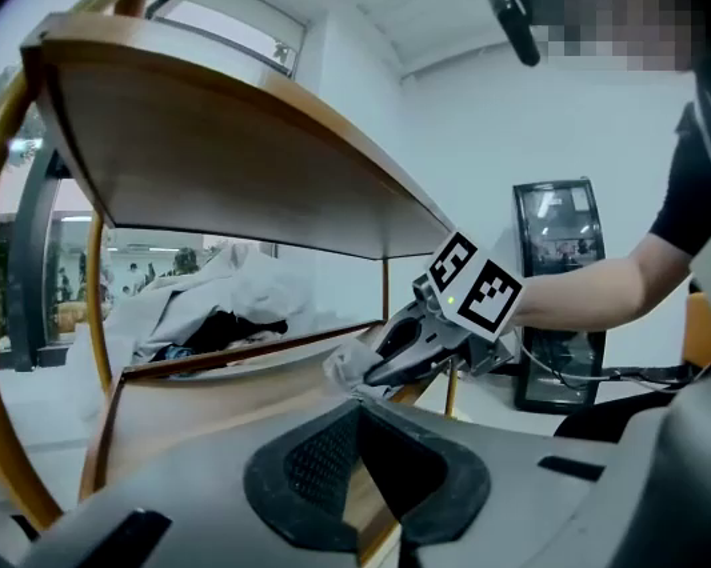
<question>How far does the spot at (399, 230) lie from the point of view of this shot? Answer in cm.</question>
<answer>Around 31.8 cm</answer>
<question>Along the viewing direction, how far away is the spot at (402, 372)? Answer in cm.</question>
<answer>Around 19.5 cm</answer>
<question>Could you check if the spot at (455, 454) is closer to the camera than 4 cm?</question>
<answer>No</answer>
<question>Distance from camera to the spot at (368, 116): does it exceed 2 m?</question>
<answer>No</answer>
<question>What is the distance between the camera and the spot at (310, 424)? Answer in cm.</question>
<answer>Around 7.2 cm</answer>
